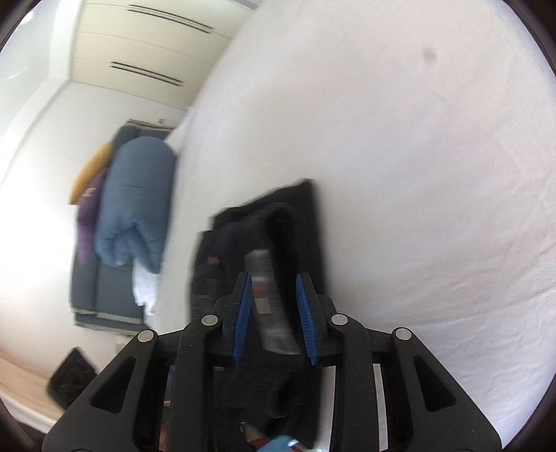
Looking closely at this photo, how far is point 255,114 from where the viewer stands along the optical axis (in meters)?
0.335

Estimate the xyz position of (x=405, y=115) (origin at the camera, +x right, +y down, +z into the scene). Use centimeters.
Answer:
(9.2, -7.8, 11.5)

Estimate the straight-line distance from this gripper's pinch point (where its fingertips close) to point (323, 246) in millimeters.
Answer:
56

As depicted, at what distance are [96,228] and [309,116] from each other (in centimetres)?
117.4

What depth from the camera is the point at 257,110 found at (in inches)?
13.10

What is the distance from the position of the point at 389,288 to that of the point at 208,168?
0.491 meters

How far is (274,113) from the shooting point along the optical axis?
0.912ft

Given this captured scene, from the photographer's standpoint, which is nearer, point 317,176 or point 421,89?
point 421,89

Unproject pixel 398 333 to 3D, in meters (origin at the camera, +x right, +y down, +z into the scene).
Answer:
(0.047, 0.040, 0.064)

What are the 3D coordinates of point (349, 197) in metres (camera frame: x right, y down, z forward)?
(0.056, -0.022, 0.153)

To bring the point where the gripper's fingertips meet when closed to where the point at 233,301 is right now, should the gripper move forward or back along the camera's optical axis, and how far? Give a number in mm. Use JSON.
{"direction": "back", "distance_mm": 40}

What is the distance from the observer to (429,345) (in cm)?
8.2

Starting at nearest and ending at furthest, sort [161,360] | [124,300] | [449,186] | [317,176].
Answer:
[161,360], [449,186], [317,176], [124,300]

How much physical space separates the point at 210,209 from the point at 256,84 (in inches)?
10.86

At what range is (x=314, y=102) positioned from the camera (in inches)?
8.13

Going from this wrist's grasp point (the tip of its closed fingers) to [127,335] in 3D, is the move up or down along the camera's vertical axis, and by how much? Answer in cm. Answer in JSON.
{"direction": "down", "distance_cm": 80.1}

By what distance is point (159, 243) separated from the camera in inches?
34.84

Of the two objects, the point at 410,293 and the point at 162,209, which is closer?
the point at 410,293

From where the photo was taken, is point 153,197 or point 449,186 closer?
point 449,186

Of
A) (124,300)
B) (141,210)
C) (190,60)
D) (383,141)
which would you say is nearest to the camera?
(383,141)

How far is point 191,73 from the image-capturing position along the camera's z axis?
1958 millimetres

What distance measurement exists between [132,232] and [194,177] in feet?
1.738

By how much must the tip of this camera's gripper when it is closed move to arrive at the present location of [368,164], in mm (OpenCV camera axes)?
(67, -82, 12)

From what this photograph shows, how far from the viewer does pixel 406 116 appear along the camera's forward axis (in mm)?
114

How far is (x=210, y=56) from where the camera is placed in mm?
1771

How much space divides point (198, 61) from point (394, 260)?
8.925 ft

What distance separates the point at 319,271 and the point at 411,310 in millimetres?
74
